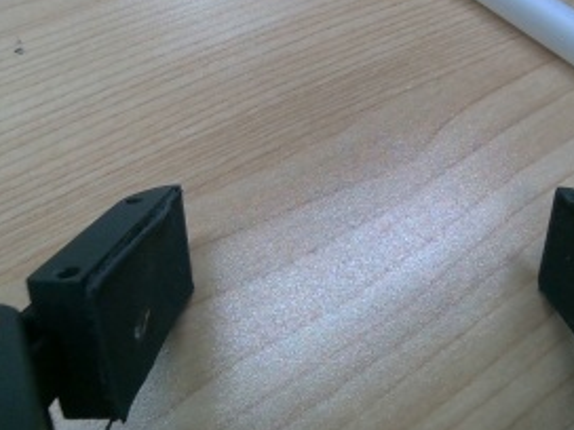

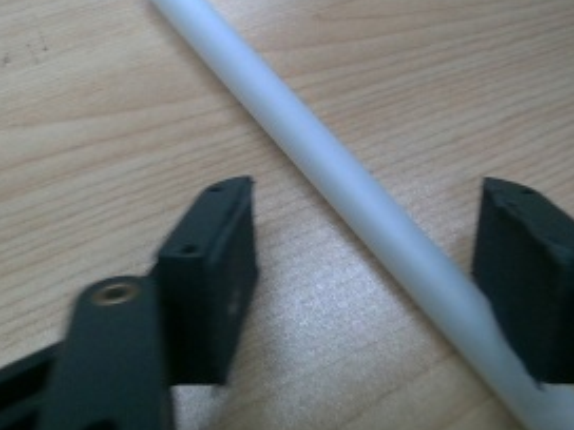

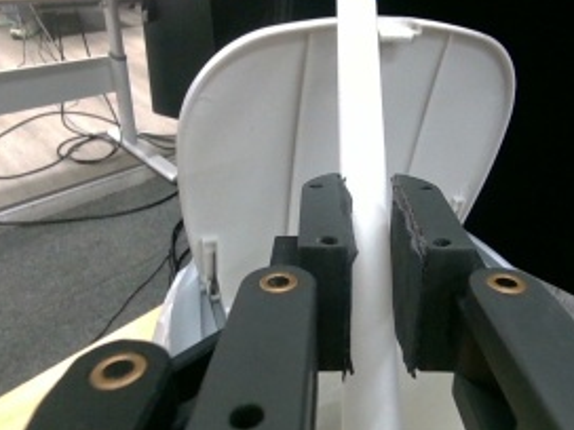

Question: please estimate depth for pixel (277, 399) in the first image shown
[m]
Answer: 0.092 meters

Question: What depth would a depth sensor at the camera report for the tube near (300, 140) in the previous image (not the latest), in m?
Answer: 0.114 meters

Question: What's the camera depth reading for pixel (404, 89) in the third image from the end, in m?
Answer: 0.124 meters

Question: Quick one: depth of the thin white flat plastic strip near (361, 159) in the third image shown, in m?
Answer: 0.118 meters

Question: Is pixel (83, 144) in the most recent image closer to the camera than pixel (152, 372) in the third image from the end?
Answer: No

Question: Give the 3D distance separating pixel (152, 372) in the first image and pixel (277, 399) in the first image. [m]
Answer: 0.026 meters

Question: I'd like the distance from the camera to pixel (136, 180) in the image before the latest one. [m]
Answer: 0.123 meters

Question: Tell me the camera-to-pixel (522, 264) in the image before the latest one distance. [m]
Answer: 0.073 meters

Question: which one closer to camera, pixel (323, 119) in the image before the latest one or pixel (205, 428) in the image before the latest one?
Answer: Pixel (205, 428) in the image before the latest one

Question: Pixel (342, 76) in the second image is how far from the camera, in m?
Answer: 0.132 meters

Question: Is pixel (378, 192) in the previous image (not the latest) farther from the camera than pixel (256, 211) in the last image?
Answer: No

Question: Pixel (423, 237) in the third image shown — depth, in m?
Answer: 0.082 meters

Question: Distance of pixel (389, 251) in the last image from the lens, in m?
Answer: 0.105 meters

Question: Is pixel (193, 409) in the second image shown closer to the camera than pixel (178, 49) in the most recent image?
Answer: Yes

